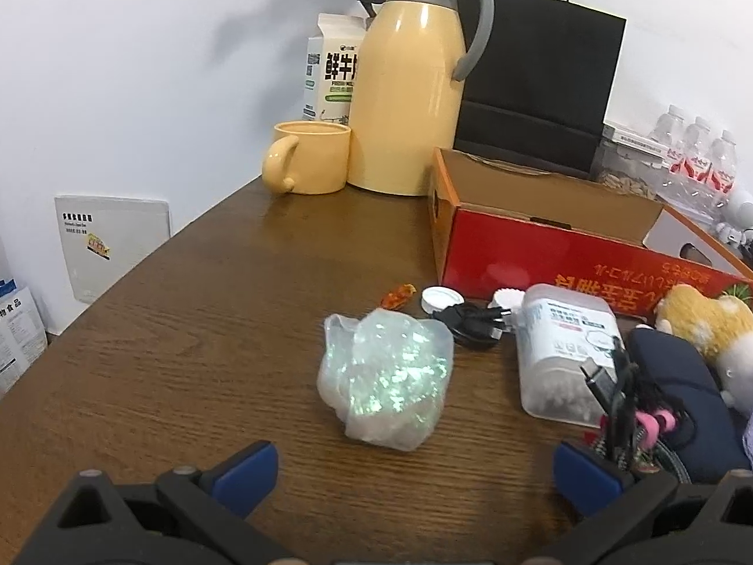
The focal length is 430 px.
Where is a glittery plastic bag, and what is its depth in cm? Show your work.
Position in the image: (386, 367)
Edges: (368, 442), (394, 312)
Span in pixels = √((394 − 368)² + (442 − 312)²) = 133 px
Real span ≈ 6.0 cm
Depth = focal length × real span ÷ span in pixels = 430 × 6.0 ÷ 133 = 19.4 cm
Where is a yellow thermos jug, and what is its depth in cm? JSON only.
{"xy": [415, 63], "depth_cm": 43.2}
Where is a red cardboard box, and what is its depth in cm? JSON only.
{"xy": [508, 226], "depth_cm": 30.0}
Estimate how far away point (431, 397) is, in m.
0.18
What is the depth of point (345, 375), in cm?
17.7
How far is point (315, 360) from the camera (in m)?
0.25
